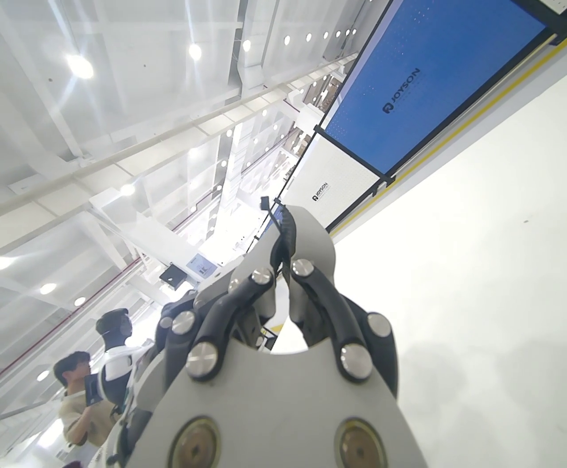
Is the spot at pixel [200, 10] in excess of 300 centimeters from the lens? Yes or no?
yes
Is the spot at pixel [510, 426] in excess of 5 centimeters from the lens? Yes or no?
yes
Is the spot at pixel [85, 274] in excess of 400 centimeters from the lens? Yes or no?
yes
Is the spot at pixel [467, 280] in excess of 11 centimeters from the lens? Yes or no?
yes
